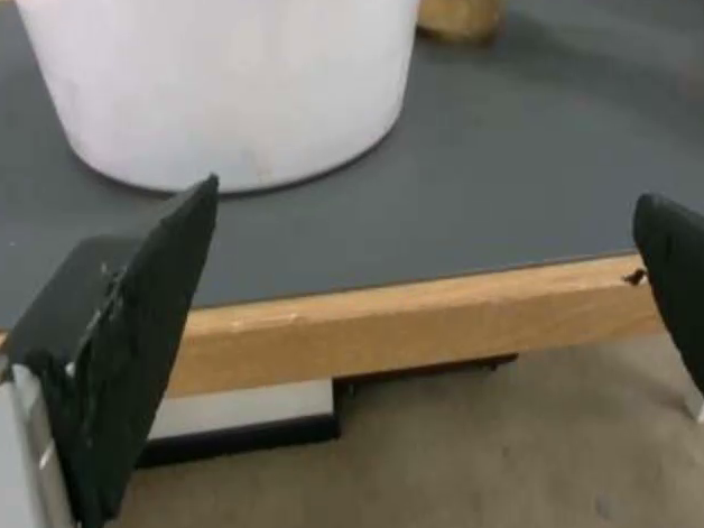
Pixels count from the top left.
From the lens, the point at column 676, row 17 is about 0.457m away.
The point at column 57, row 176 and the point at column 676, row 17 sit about 0.488m from each other.
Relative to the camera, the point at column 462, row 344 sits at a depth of 0.220m.
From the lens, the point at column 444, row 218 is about 0.243m away.
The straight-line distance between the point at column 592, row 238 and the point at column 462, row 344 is 0.068m.
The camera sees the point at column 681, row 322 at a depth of 0.108m.
